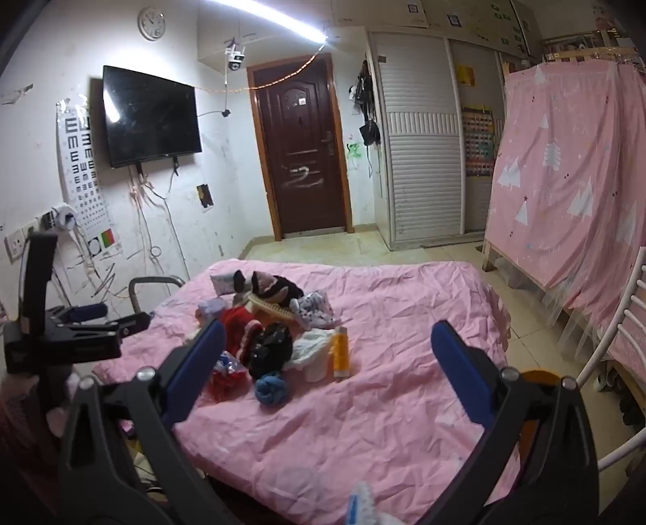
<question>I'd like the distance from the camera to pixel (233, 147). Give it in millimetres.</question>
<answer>The depth is 2415 mm.</answer>
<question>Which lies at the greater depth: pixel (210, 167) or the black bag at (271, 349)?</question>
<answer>That would be pixel (210, 167).</answer>
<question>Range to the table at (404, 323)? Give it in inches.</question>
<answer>Maybe 12.4 in.</answer>
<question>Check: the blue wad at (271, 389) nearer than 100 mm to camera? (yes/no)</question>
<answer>no</answer>
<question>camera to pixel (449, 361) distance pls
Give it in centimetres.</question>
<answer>It's about 8.8 cm away.</answer>
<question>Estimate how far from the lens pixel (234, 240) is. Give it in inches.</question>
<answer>Approximately 94.3 in.</answer>
